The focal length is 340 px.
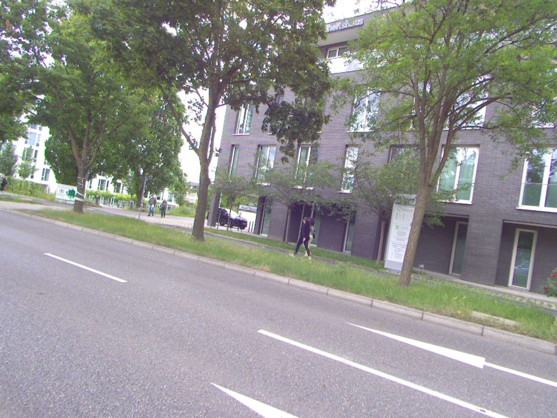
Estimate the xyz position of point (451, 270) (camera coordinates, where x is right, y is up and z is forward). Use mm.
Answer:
(8911, -3053, 17161)

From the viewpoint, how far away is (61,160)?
30.7 meters

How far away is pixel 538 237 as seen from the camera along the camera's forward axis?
49.1 feet

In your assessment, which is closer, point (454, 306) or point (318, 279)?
point (454, 306)

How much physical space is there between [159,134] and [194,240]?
24.8m

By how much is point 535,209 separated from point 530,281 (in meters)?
3.36

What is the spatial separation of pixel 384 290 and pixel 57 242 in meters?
8.77

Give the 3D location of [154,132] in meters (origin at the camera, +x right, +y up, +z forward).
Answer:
(-12.05, 7.15, 34.48)

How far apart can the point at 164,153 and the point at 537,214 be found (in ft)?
107

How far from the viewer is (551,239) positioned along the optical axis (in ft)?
47.7

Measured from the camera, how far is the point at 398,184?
13444 mm

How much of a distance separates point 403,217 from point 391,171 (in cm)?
269

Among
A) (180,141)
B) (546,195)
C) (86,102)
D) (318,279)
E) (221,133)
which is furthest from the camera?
(180,141)

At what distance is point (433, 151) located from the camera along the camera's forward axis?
843 cm

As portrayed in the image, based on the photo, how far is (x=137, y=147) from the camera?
1344 inches

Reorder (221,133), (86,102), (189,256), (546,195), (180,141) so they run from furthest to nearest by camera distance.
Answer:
(180,141) > (221,133) > (86,102) > (546,195) > (189,256)

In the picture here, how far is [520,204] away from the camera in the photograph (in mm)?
14437

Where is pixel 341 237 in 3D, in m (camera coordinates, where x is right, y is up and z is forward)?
(3.92, -1.70, 21.05)

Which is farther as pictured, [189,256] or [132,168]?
[132,168]

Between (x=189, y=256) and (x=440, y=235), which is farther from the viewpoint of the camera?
(x=440, y=235)

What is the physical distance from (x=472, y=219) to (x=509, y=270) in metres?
2.89

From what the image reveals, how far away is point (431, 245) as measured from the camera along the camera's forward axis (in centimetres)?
1767

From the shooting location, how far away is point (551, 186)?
13.9m
